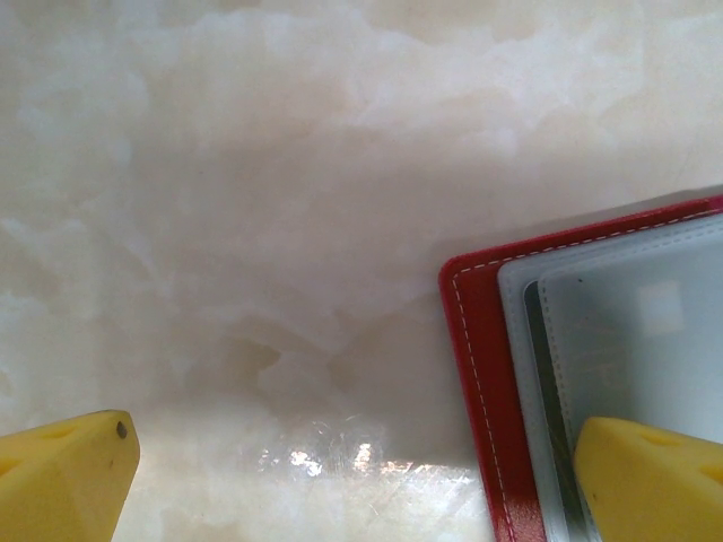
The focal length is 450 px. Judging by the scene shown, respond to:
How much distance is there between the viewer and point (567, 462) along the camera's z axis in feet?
0.321

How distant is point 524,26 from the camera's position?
0.302 feet

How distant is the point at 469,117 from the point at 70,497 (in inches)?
4.09

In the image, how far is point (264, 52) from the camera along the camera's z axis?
0.316 ft

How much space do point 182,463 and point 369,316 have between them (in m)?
0.061

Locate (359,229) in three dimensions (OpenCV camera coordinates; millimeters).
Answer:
(1, -10, 100)

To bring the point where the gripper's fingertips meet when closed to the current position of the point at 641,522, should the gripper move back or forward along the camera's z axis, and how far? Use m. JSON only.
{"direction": "back", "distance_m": 0.018}

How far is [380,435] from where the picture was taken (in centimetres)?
10.6

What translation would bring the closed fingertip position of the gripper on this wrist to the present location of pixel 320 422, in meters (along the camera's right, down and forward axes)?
(-0.009, 0.001, 0.013)

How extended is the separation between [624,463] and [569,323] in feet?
0.091

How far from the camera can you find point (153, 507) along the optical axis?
0.113 metres

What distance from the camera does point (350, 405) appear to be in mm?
106

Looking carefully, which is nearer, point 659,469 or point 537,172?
point 659,469

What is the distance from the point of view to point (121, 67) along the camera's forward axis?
0.324 ft

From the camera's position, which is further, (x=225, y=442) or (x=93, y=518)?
(x=225, y=442)

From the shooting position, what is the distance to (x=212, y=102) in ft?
0.323

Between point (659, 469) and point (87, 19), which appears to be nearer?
point (659, 469)

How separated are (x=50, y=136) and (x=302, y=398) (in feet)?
0.278

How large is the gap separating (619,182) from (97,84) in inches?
4.63

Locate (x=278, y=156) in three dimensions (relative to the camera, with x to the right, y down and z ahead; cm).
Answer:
(-1.7, -2.6, 9.9)

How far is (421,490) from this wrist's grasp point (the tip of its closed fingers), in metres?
0.028

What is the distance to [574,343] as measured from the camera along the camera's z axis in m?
0.094

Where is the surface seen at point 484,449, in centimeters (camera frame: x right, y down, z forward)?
(3.0, 4.0, 10.1)

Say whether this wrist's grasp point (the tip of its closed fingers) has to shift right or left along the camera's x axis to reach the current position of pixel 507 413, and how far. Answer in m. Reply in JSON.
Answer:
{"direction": "right", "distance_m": 0.033}
